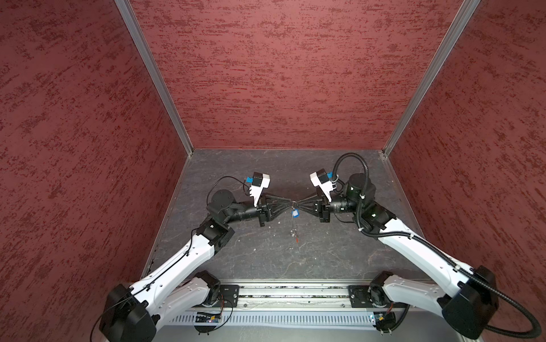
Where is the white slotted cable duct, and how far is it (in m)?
(233, 319), 0.714 m
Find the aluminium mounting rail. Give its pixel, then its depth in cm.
(256, 295), 77.1 cm
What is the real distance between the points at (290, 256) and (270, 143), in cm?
65.4
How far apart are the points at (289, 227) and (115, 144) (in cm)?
73.3
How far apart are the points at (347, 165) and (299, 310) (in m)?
0.766
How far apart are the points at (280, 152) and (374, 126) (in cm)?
54.7
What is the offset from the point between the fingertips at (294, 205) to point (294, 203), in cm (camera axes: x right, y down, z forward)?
0.1, -0.5, -0.6
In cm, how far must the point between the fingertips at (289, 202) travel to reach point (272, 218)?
7.1
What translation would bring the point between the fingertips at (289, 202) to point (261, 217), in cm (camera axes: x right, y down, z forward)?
-8.1, 3.5, -5.1
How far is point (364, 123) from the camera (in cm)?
112.7
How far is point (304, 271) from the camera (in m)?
0.820
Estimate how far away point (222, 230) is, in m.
0.568
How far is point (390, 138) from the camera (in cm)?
120.1
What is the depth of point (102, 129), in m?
0.652
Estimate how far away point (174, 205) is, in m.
1.042
